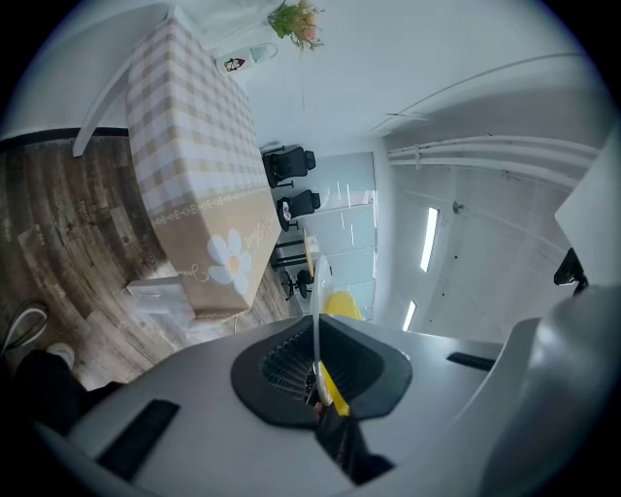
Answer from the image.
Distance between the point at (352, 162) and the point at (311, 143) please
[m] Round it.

0.90 metres or so.

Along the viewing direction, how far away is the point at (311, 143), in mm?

Its depth is about 2317 millimetres.

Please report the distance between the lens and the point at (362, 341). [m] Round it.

I'd estimate 0.07 metres.

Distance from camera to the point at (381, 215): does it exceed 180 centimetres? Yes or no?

Yes

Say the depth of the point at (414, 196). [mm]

Looks like 2673 millimetres.

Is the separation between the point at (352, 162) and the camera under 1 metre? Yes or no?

No

